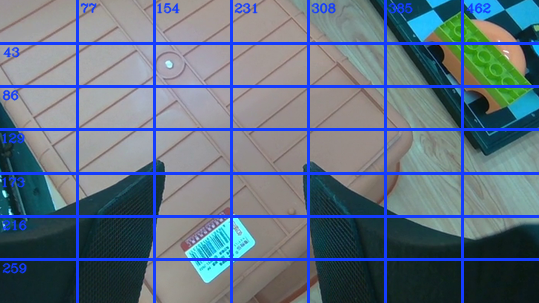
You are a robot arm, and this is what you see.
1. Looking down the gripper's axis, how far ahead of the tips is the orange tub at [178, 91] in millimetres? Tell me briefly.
91 millimetres.
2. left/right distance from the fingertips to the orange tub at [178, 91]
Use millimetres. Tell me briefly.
Something like 43 millimetres to the left.
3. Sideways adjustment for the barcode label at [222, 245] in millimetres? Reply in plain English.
9 millimetres to the left to line up with the barcode label at [222, 245].
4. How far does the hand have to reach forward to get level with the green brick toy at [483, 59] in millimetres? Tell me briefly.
Close to 171 millimetres.
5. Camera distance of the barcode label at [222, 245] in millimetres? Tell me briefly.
Around 207 millimetres.
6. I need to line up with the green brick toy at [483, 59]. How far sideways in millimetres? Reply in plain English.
Roughly 234 millimetres to the right for the green brick toy at [483, 59].
